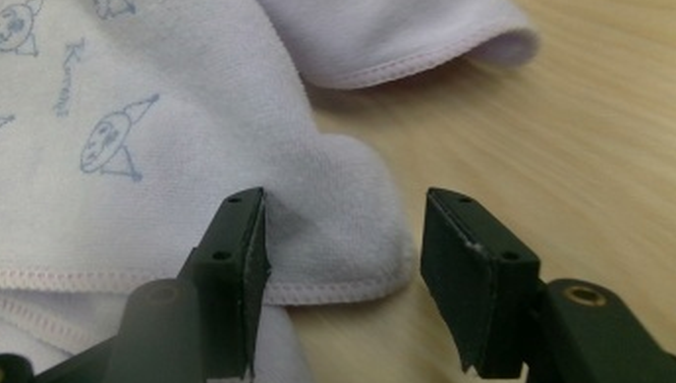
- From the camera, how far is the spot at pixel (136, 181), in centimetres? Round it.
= 11
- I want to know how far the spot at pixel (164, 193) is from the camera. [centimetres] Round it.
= 11
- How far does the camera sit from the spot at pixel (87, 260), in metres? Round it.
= 0.11
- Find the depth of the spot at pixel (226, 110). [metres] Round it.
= 0.11
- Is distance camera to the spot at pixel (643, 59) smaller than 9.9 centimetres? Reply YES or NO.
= NO
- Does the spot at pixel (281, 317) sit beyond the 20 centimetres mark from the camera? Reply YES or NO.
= NO
